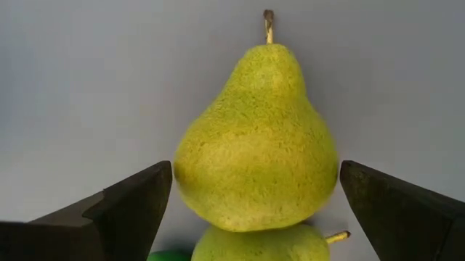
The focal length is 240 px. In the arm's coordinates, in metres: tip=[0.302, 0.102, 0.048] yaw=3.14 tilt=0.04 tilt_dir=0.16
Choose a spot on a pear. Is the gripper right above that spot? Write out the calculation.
Pear: at (256, 162)
Where the gripper would land: (256, 173)
Offset right in the image ≈ -0.001 m
Offset up in the image ≈ 0.012 m
Image right, in the arm's axes = (cos(yaw), sin(yaw)) = (cos(3.14), sin(3.14)) = (-1.000, 0.002)
Image up, in the arm's axes = (-sin(yaw), cos(yaw)) = (-0.002, -1.000)
Move = offset right · image right + offset up · image up = -0.001 · (-1.000, 0.002) + 0.012 · (-0.002, -1.000) = (0.001, -0.012) m
New position = tip + move = (0.302, 0.102) + (0.001, -0.012) = (0.303, 0.090) m
Distance to move = √(0.001² + (-0.012)²) = 0.012 m
Lined up (within 0.02 m)? 0.012 < 0.02, so yes
